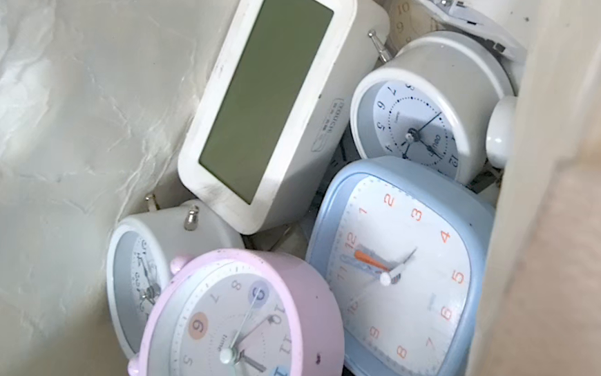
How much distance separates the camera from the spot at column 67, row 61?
21.8 cm
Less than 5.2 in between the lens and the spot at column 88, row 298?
no
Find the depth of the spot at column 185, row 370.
23.2 cm
